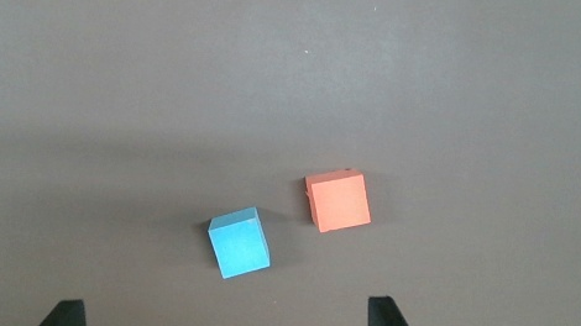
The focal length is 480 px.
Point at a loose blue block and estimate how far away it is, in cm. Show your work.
Position in the image: (241, 243)
Opposite edges: (213, 250), (263, 236)
Apparent size = √((263 − 213)² + (250 − 236)²) = 52 px
Real size ≈ 6.1 cm
Depth = focal length × real size ÷ apparent size = 480 × 6.1 ÷ 52 = 56.3 cm
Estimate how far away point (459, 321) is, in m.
0.633
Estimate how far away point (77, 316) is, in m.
0.143
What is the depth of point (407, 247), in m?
0.624
